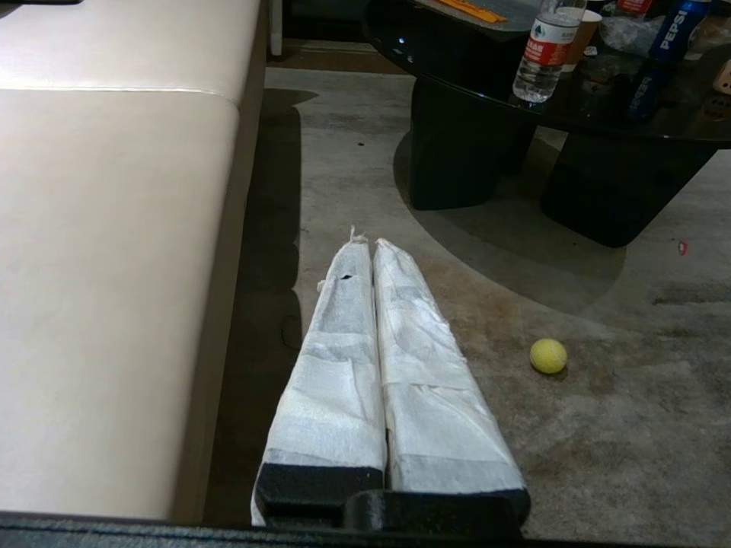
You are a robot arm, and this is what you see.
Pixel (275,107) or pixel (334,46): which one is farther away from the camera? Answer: pixel (334,46)
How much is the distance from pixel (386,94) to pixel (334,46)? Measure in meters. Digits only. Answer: 0.51
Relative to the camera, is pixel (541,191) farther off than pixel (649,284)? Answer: yes
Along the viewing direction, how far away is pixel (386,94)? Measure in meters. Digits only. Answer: 1.86
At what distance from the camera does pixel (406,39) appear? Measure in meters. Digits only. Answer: 1.03
